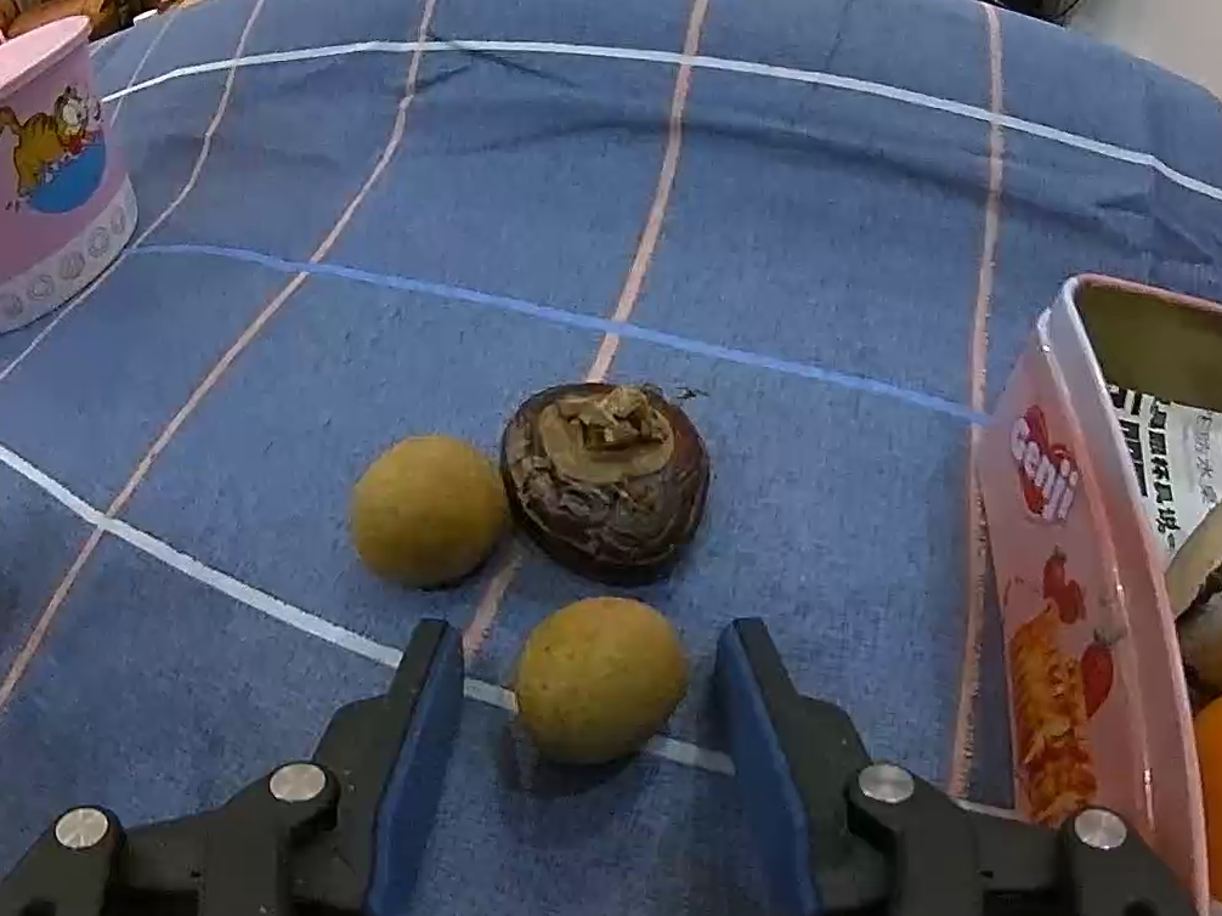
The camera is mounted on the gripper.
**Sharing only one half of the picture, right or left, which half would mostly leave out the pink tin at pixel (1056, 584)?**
Left.

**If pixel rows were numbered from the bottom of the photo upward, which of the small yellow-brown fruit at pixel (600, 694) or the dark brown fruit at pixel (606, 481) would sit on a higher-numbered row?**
The dark brown fruit.

